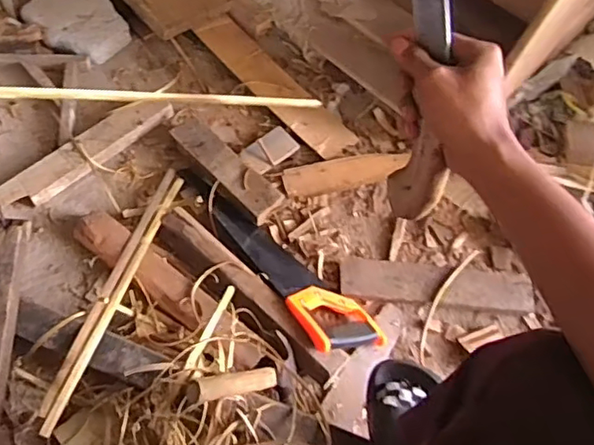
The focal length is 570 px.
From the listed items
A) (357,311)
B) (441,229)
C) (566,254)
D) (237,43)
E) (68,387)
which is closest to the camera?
(566,254)

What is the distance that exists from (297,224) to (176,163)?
25.3 cm

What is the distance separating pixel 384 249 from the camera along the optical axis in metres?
1.042

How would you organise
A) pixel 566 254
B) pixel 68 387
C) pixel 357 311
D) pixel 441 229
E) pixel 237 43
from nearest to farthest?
1. pixel 566 254
2. pixel 68 387
3. pixel 357 311
4. pixel 441 229
5. pixel 237 43

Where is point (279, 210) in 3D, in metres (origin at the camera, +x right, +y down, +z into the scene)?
(-0.034, -0.023, 1.030)

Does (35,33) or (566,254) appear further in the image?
(35,33)

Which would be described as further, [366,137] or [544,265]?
[366,137]

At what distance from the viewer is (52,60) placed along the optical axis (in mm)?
1056

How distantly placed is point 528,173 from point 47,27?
38.63 inches

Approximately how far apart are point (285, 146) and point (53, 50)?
524mm

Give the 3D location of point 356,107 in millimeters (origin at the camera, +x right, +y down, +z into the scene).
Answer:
(118, -235, 1159)

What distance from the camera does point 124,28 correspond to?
1.120m

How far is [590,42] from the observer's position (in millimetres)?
1261

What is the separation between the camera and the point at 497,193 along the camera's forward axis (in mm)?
450

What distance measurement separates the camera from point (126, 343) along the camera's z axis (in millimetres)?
831

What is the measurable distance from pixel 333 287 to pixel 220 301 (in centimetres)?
20.5

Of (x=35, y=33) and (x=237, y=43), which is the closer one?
(x=35, y=33)

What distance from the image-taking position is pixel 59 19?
3.506 ft

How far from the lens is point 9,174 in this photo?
39.74 inches

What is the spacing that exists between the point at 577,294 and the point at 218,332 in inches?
21.18

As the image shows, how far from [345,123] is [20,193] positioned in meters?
0.629

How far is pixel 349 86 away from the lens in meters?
1.168

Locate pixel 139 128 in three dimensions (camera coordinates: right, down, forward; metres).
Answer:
(-0.294, -0.175, 1.022)
